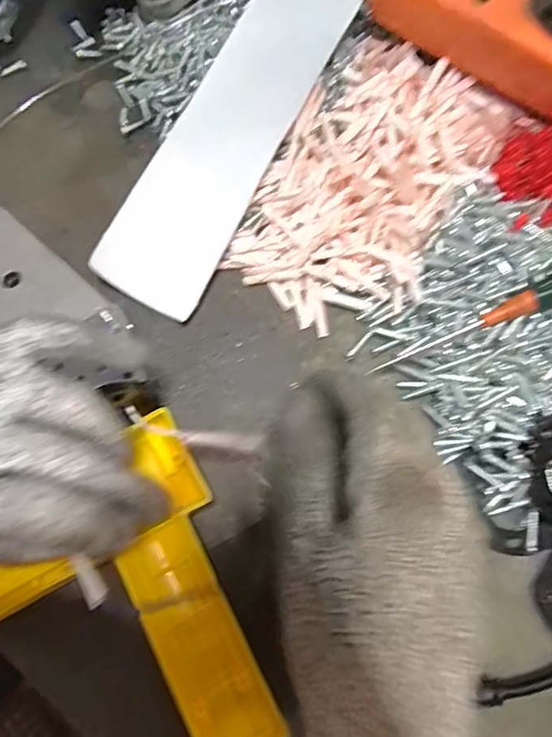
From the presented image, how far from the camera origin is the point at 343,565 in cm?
16.7

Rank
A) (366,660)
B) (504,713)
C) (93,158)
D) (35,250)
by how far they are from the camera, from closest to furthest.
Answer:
(366,660), (504,713), (35,250), (93,158)

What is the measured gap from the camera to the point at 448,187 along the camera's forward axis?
0.874 ft

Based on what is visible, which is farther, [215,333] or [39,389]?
[215,333]

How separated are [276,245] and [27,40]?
0.645ft

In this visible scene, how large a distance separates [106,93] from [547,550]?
1.124 ft

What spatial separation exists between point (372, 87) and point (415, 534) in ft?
0.760

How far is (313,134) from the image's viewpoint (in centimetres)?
28.7

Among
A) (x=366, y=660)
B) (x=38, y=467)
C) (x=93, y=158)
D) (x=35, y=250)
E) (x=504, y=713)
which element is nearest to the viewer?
(x=366, y=660)

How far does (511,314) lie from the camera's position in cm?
24.6

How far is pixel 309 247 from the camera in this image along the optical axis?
28.2 centimetres

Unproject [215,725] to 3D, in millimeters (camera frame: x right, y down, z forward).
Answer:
(-24, 146, 216)

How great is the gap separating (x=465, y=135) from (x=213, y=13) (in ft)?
0.534

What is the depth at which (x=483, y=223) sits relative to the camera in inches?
10.21

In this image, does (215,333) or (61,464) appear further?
(215,333)

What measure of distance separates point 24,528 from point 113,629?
0.090m

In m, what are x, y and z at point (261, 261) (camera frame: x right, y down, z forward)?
(-0.007, -0.057, 0.283)

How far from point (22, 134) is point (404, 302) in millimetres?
236

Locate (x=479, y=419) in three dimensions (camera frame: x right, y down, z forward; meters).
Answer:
(0.102, 0.026, 0.257)

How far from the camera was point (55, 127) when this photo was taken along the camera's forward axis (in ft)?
1.021

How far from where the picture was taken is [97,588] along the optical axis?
197 mm

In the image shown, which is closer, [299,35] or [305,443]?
[305,443]

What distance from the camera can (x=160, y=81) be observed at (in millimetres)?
310
